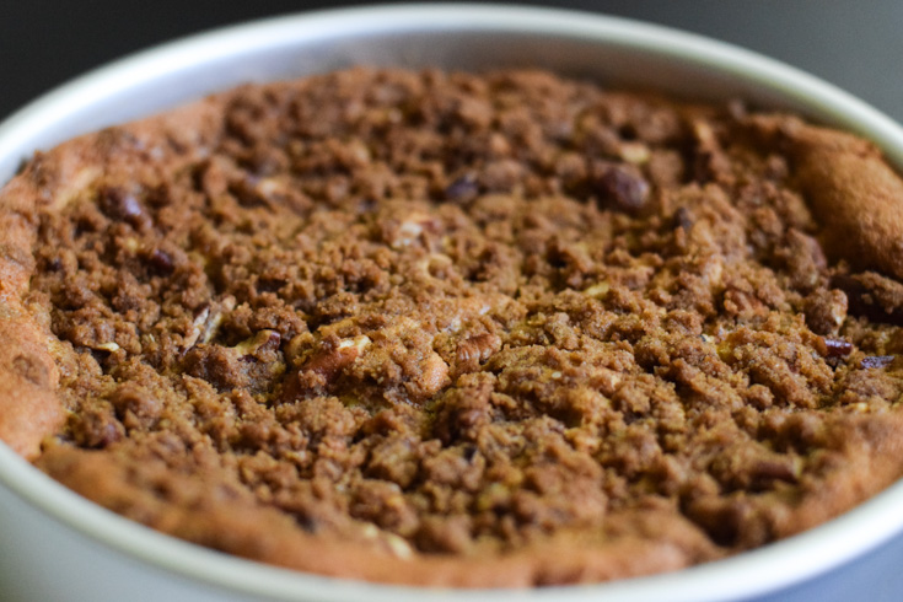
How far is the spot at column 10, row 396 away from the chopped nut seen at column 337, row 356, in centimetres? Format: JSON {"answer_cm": 7.5}
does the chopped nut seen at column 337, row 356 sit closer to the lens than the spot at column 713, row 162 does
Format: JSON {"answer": true}
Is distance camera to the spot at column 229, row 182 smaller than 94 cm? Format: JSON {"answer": true}
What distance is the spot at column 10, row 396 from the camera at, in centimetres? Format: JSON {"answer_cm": 32.7}
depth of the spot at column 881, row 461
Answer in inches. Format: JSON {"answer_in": 12.3}
